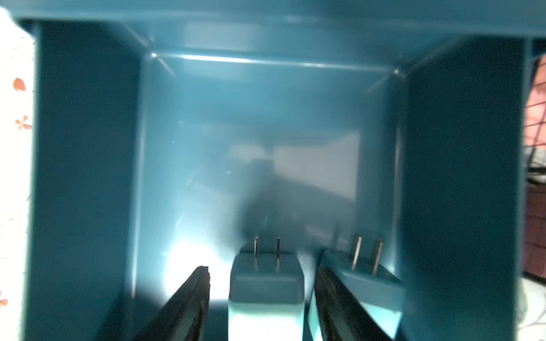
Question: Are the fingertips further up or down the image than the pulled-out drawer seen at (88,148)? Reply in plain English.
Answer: The fingertips are further down in the image.

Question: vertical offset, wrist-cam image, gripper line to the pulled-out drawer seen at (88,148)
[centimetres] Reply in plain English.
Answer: The pulled-out drawer seen at (88,148) is 5.3 centimetres up.

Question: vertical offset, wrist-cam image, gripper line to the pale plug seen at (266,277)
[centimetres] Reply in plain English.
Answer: The pale plug seen at (266,277) is 0.6 centimetres down.

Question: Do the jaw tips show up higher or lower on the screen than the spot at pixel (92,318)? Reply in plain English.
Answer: In the photo, the jaw tips appear higher than the spot at pixel (92,318).

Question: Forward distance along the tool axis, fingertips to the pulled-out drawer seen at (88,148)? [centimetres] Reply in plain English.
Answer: The pulled-out drawer seen at (88,148) is 2.6 centimetres ahead.

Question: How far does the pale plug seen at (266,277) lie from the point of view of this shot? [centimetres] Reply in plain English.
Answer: Approximately 10.1 centimetres.

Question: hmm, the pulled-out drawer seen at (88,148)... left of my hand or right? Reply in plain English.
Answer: Easy: left.

